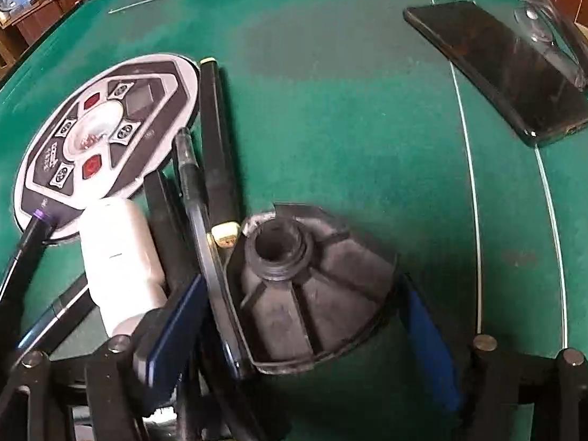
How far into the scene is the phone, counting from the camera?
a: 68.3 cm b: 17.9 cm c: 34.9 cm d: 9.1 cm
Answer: b
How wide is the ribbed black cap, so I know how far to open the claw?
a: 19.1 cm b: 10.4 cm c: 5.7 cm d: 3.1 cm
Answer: c
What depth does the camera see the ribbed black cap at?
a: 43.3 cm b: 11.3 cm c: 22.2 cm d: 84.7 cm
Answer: b
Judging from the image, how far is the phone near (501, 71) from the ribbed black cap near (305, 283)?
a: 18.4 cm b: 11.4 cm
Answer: a
